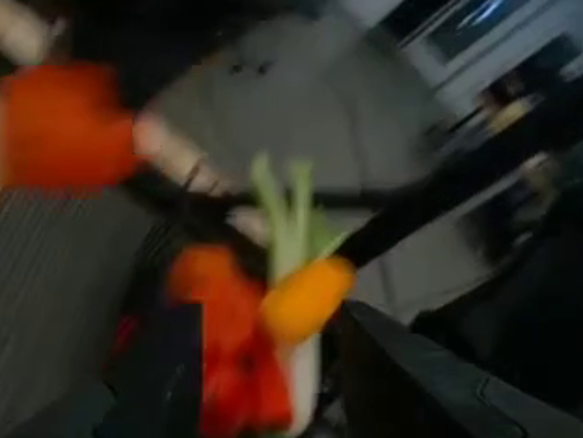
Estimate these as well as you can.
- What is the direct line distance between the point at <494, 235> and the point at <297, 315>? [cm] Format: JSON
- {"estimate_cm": 496.0}
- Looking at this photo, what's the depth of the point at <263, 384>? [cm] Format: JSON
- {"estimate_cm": 48.7}
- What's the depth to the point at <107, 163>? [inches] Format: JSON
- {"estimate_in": 11.9}
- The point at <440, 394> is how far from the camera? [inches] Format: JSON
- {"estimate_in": 2.9}
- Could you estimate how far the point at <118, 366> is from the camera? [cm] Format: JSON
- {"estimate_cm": 7.6}
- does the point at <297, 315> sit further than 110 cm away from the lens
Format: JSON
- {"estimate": false}
